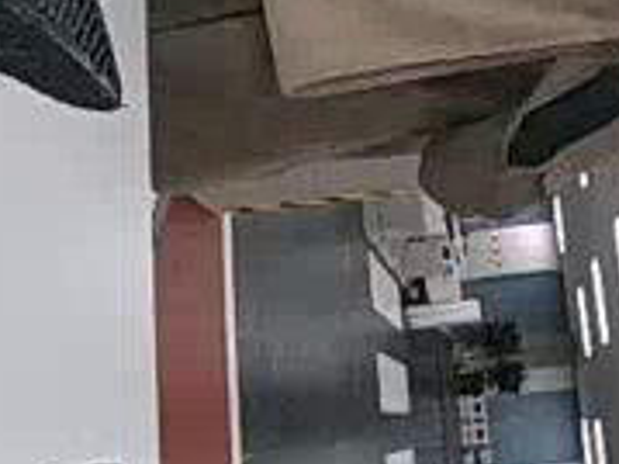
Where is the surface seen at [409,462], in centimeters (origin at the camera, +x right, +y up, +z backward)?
(110.2, -251.8, -800.1)

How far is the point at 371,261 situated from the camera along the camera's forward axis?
7.263 metres

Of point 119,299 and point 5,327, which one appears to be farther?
point 119,299

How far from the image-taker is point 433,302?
30.216 ft

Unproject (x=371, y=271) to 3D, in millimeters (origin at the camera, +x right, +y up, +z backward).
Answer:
(616, -388, -7210)

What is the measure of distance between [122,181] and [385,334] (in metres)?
7.065

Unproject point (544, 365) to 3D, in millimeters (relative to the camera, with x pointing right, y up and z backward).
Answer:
(3315, -1875, -10153)

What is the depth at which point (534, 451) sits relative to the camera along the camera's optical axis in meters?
10.008

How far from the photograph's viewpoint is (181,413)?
2642mm

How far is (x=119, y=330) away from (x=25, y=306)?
11.2cm

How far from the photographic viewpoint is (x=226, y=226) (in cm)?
330.9

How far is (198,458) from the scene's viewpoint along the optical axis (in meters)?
2.722

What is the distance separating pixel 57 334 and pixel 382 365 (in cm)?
679.4

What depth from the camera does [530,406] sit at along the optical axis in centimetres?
1013.0

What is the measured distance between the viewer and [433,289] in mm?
9200

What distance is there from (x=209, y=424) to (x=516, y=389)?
8.144 m

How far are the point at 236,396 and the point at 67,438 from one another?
2.742m

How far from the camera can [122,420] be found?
0.595 metres

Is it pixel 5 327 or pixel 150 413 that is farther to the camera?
pixel 150 413

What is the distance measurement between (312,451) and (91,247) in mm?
3889
